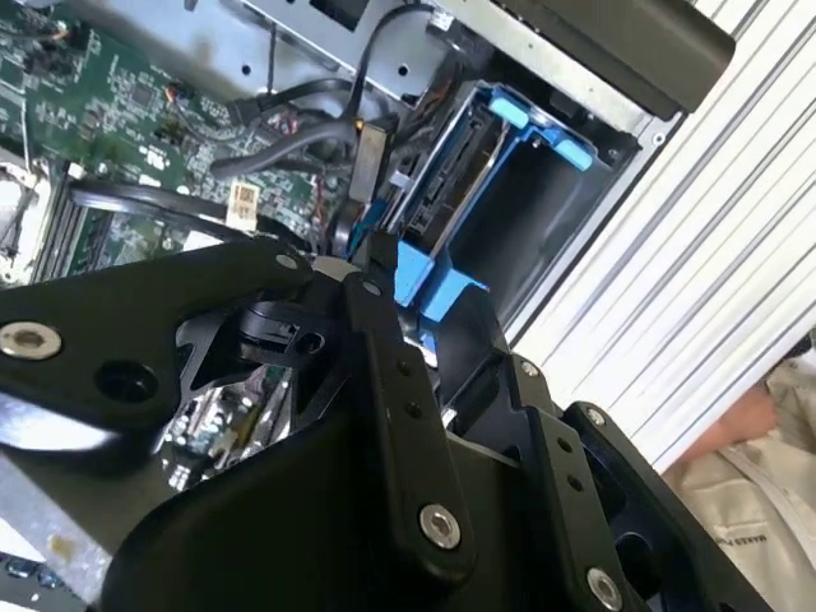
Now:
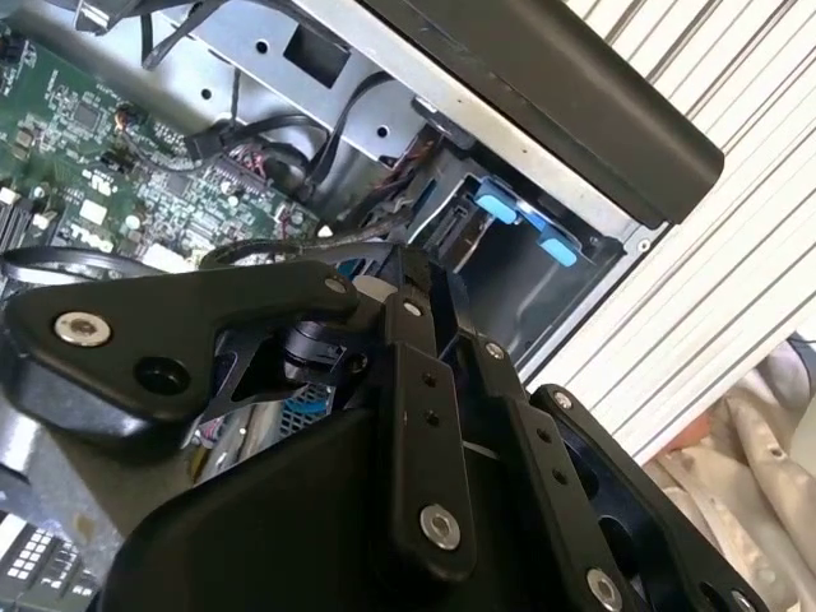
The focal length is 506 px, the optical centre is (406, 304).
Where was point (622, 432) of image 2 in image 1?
[673, 402]
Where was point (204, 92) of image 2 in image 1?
[244, 68]
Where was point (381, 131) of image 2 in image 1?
[402, 70]
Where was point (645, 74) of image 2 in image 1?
hidden
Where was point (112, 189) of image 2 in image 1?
[165, 163]
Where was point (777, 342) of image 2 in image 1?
out of view
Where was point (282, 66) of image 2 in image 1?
[308, 15]
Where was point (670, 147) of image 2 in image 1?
[675, 32]
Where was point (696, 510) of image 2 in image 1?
[767, 502]
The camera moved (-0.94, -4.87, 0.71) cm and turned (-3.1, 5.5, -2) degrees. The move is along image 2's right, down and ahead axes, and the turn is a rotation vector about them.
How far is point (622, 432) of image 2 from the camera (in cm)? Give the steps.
In image 1: (673, 402)
Lens distortion: small
Without the rotation = (673, 402) rotated by (3.1, -5.5, 2) degrees = (609, 378)
Shift in y = 378 − 432 = -54 px
Pixels from centre = 378 − 304 = 74 px
Depth = (focal length × move down − pixels from centre × move ahead) ÷ shift = (506 × (-4.87) − 74 × 0.71) ÷ (-54) = (-2464.22 − 52.54) ÷ (-54) = -2516.76 ÷ (-54) = 46.6 cm
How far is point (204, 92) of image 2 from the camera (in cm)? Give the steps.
In image 1: (244, 68)
Lens distortion: small
Without the rotation = (244, 68) rotated by (3.1, -5.5, 2) degrees = (193, 18)
Shift in y = 18 − 92 = -74 px
Pixels from centre = 18 − 304 = -286 px
Depth = (focal length × move down − pixels from centre × move ahead) ÷ shift = (506 × (-4.87) − (-286) × 0.71) ÷ (-74) = (-2464.22 − (-203.06)) ÷ (-74) = -2261.16 ÷ (-74) = 30.6 cm
